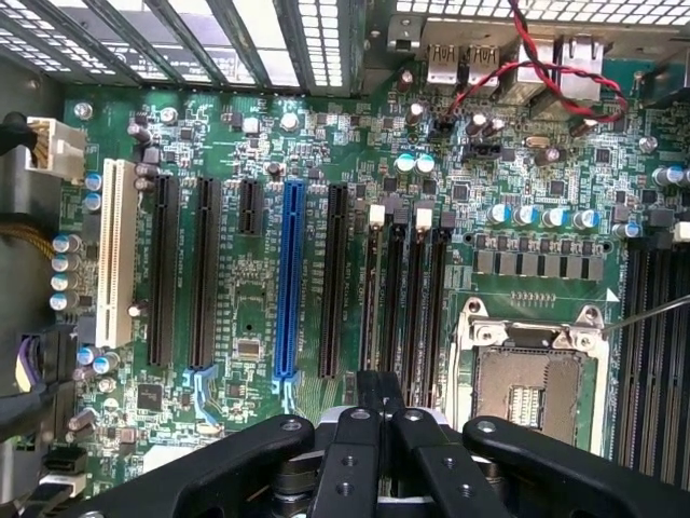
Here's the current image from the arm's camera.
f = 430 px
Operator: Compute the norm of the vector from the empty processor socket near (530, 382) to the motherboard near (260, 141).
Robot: 0.173 m
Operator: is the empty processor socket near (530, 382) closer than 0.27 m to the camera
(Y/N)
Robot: Y
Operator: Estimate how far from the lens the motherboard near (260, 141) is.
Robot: 0.203 m
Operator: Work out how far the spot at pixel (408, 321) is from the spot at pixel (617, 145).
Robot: 0.130 m
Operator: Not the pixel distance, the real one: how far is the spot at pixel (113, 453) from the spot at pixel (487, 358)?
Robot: 0.189 m
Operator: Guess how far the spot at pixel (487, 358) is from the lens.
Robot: 0.202 m
